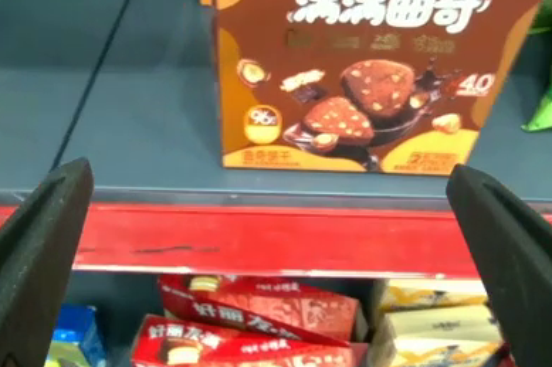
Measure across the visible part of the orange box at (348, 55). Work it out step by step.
Physical size ≈ 14.5 cm
Edge pixels: (217, 55), (518, 55)
Size in pixels = 518 - 217 = 301 px
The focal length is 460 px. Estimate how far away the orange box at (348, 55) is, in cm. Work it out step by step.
Distance from the camera = focal length × physical size / size in pixels = 460 × 14.5 / 301 = 22.2 cm
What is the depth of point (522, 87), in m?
0.341
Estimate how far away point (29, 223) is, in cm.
9.6
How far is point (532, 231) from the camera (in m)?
0.096
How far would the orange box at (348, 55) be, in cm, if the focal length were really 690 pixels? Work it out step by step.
Distance from the camera = focal length × physical size / size in pixels = 690 × 14.5 / 301 = 33.2 cm
